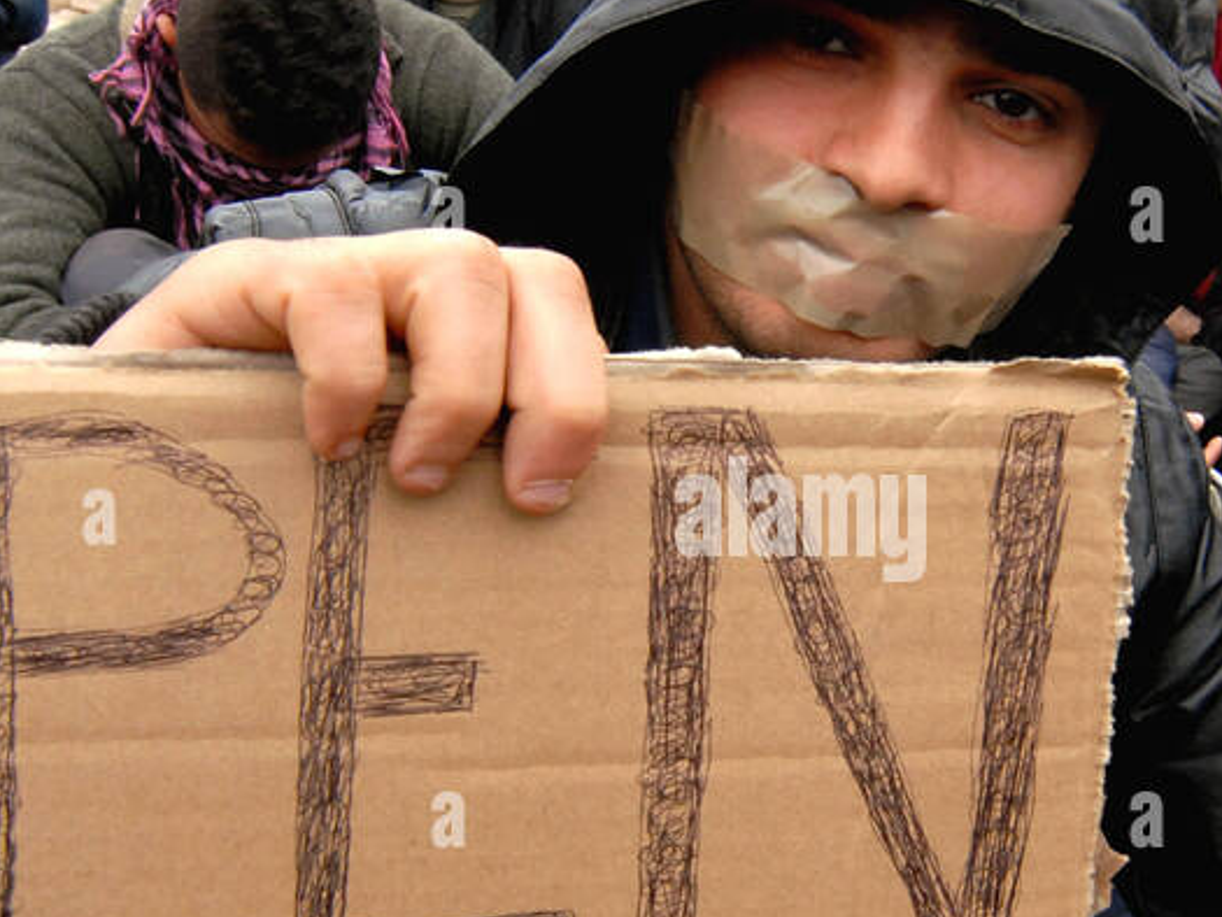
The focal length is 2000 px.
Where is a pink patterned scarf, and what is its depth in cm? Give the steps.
Location: (185, 138)
Endpoints: (108, 66), (396, 168)
Span in pixels = √((396 - 108)² + (168 - 66)²) = 306 px
Actual span ≈ 29.7 cm
Distance = focal length · actual span / span in pixels = 2000 · 29.7 / 306 = 194.1 cm
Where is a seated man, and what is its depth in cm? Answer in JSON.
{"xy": [1213, 718], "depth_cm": 103.0}
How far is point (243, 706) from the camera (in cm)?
77.0
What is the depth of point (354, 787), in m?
0.786
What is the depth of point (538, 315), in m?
0.756
